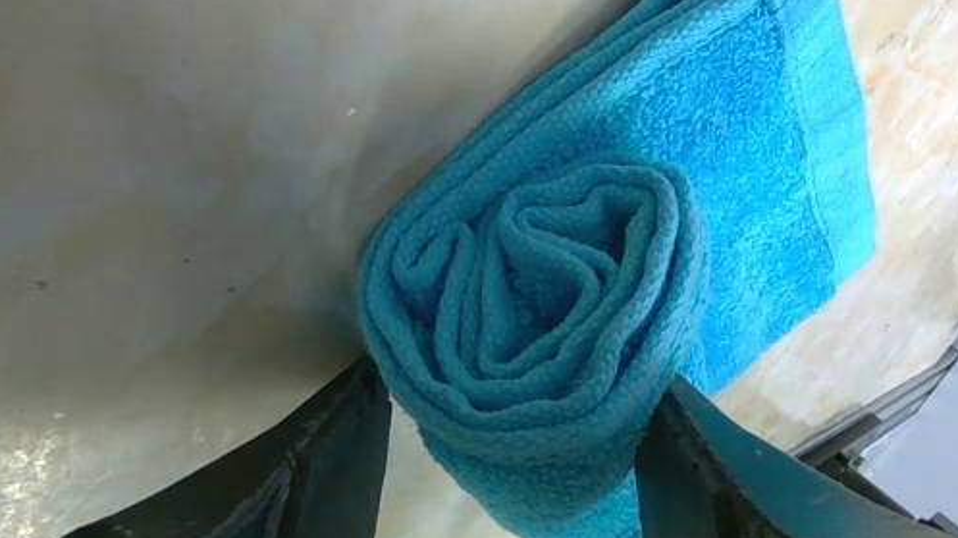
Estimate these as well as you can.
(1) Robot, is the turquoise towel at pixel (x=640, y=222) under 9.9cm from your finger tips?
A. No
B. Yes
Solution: B
